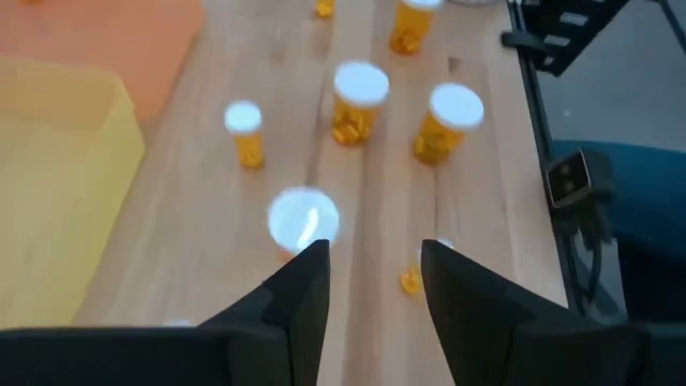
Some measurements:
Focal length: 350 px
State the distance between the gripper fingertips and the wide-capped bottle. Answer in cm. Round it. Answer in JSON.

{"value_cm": 12}

